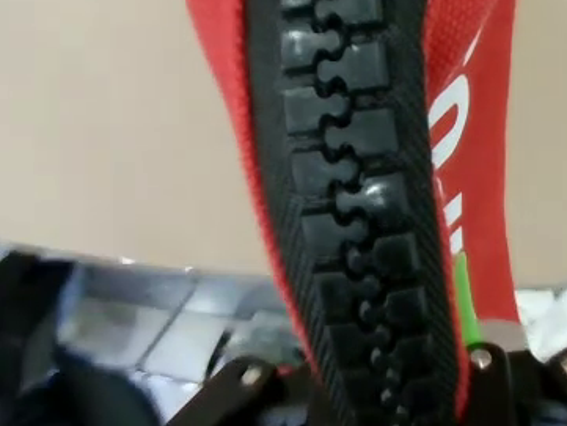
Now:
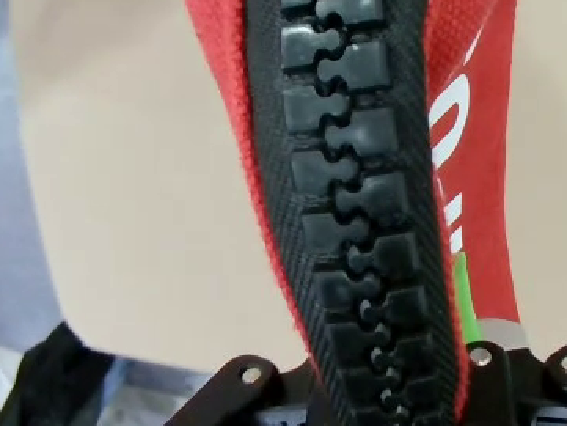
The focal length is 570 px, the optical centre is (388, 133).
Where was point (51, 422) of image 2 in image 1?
[8, 335]
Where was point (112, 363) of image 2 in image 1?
[69, 275]
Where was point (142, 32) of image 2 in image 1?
out of view
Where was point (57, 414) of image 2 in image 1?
[15, 328]
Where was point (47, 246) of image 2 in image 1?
out of view
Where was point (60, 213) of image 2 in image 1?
out of view
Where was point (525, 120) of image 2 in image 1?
out of view
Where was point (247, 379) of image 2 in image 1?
on the gripper
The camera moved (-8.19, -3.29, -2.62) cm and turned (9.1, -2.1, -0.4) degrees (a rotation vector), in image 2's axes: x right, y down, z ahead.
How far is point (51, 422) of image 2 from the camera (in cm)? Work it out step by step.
Match in image 1: (8, 335)
Lens distortion: too large to triangulate
Depth ≈ 122.0 cm
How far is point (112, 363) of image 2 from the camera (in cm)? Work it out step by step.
Match in image 1: (69, 275)
Lens distortion: too large to triangulate
Depth ≈ 155.7 cm
